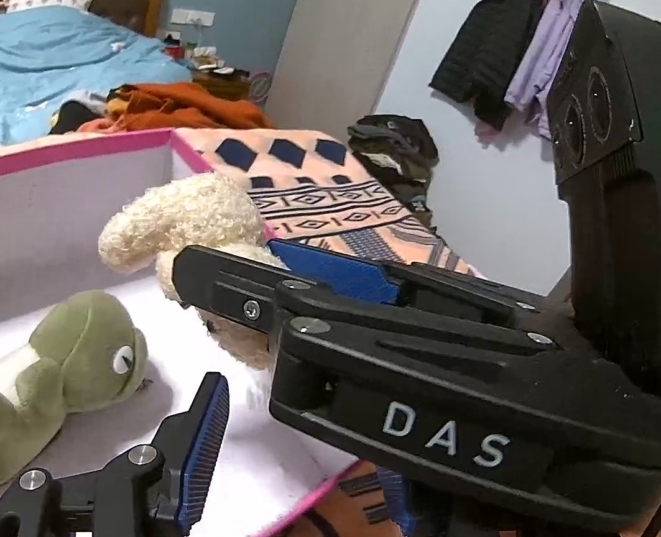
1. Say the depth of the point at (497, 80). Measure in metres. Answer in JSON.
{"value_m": 1.121}
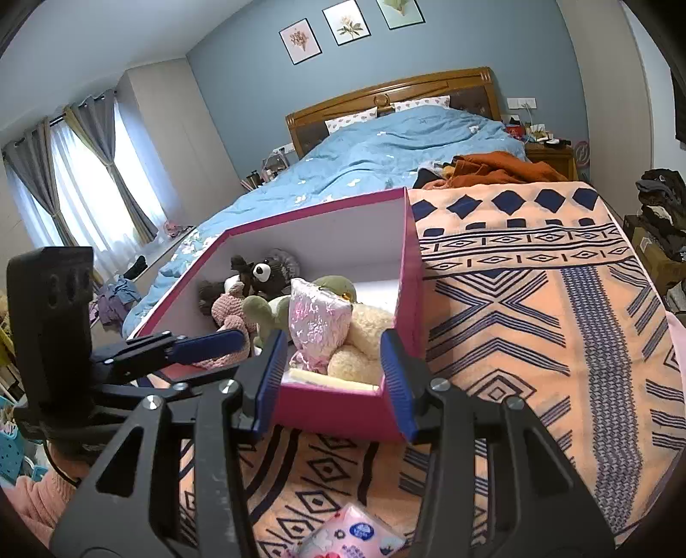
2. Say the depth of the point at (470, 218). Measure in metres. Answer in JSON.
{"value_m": 0.369}
